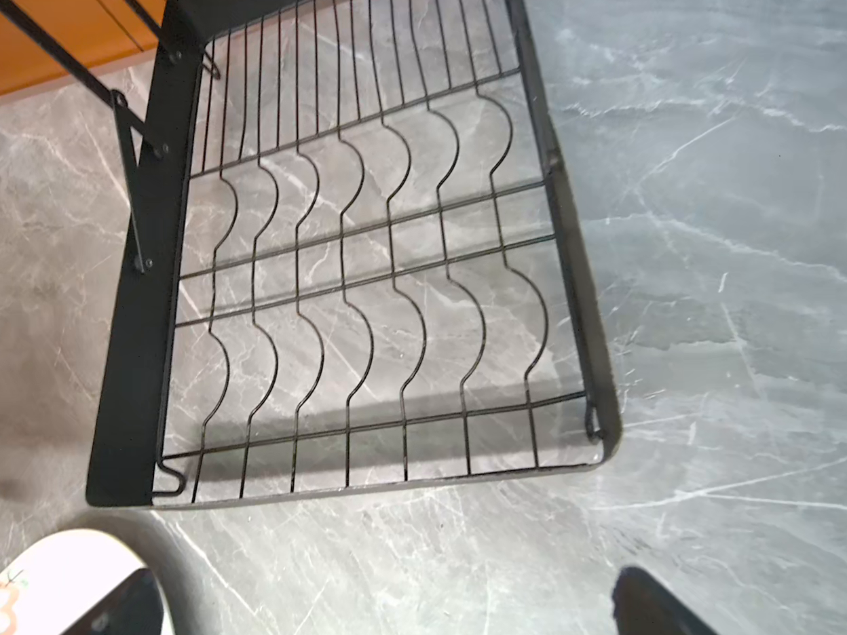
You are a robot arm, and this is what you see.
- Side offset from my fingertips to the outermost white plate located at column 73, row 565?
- left: 0.231 m
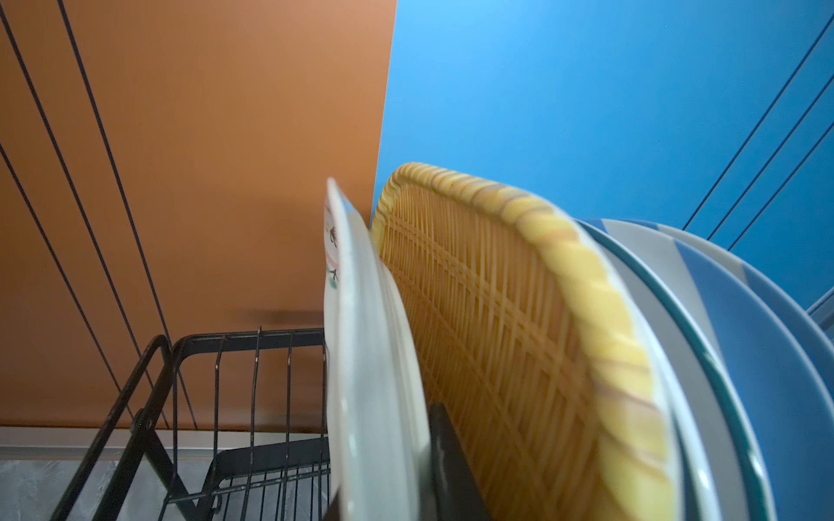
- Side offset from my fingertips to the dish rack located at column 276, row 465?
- left: 0.154 m
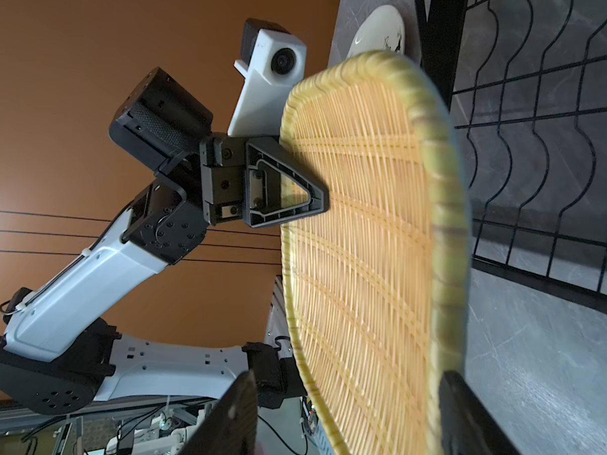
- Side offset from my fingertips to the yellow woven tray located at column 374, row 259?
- right: 0.012 m
